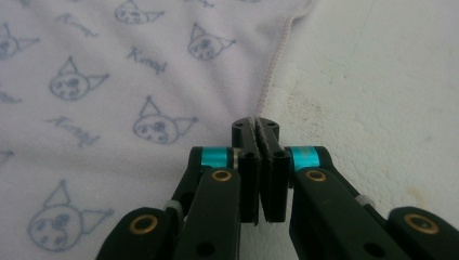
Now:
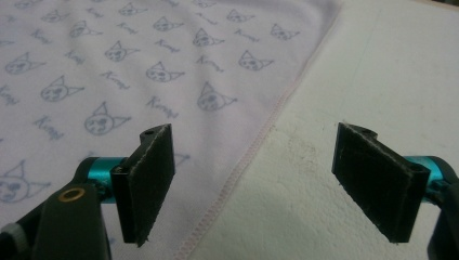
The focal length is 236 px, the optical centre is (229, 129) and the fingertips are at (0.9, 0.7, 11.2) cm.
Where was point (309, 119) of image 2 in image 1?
[314, 70]
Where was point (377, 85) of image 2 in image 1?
[397, 24]
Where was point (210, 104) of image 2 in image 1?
[205, 51]
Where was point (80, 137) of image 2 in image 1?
[47, 103]
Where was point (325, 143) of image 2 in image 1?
[332, 100]
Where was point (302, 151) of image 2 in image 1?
[305, 111]
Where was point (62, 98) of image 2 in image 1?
[11, 54]
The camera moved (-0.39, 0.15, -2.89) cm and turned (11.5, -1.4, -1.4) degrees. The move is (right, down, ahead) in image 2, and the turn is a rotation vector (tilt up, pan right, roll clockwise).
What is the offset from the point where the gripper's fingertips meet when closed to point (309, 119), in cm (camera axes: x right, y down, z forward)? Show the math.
Match in image 1: (314, 70)
Lens distortion: small
Corrected for the turn = (314, 70) rotated by (-11.5, 1.4, 1.4) degrees = (319, 120)
Disparity in x = 319 - 309 = 10 px
Pixels from centre = 319 - 229 = 90 px
Depth = (focal length × move right - pixels from centre × move ahead) / disparity = (236 × (-0.39) - 90 × (-2.89)) / 10 = (-92.04 - (-260.1)) / 10 = 168.06 / 10 = 16.8 cm
Right of the camera = (x - centre x) × depth / focal length = (309 - 229) × 16.8 / 236 = 5.7 cm
Down from the camera = (y - centre y) × depth / focal length = (119 - 129) × 16.8 / 236 = -0.7 cm
From the fingertips = (right, down, depth) - fingertips = (5.7, -0.7, 16.8) - (0.9, 0.7, 11.2) = (4.8, -1.4, 5.6) cm
Between the fingers? no
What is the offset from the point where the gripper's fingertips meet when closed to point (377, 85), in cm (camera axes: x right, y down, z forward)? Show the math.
Match in image 1: (397, 24)
Lens distortion: small
Corrected for the turn = (397, 24) rotated by (-11.5, 1.4, 1.4) degrees = (397, 79)
Disparity in x = 397 - 377 = 20 px
Pixels from centre = 397 - 229 = 168 px
Depth = (focal length × move right - pixels from centre × move ahead) / disparity = (236 × (-0.39) - 168 × (-2.89)) / 20 = (-92.04 - (-485.52)) / 20 = 393.48 / 20 = 19.7 cm
Right of the camera ≈ 12.5 cm
Down from the camera ≈ -3.8 cm
From the fingertips = (right, down, depth) - fingertips = (12.5, -3.8, 19.7) - (0.9, 0.7, 11.2) = (11.6, -4.5, 8.5) cm
Between the fingers? no
